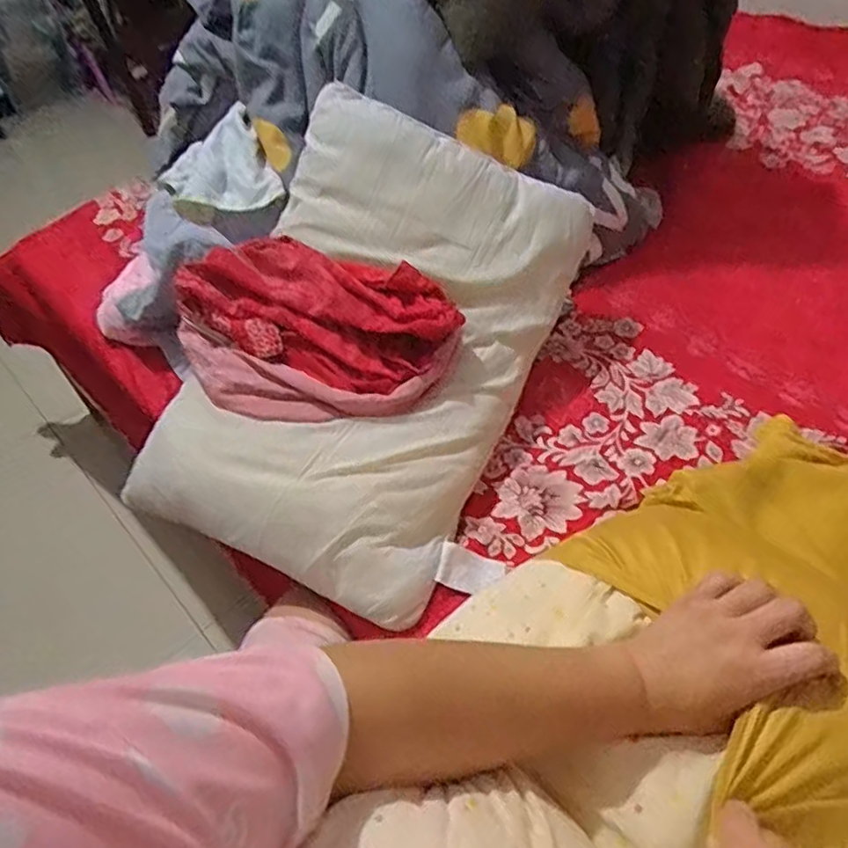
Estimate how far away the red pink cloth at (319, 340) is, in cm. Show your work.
Endpoints: (177, 329), (460, 329)
Physical span ≈ 35.2 cm
Apparent span = 460 - 177 = 283 px
Focal length ≈ 640 px
Depth = focal length × physical span / apparent span = 640 × 35.2 / 283 = 79.6 cm
